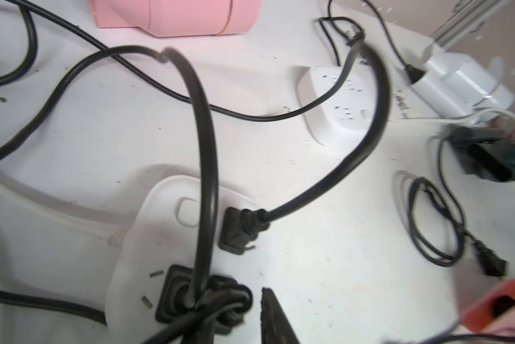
> One person says the black plug near <242, 224> is left of the white power strip near <338, 121> in the camera view; another says right. Which word did the correct person use: left or right?
1: right
2: left
2
> When rendering a z-buffer whose values increase with distance from the camera, which has the smaller value, the black plug near <242, 224> or the white power strip near <338, 121>?
1: the black plug
2: the white power strip
1
> If sunlight bounced off a mirror at the white power strip near <338, 121> and landed on the black plug near <242, 224>, which way in the frame would the reflected light travel, right or left?
1: left
2: right
1
> If a background remover erased everything farther away than the nearer of the white power strip near <338, 121> and the black plug near <242, 224>, would the white power strip near <338, 121> be erased?
1: yes
2: no
1
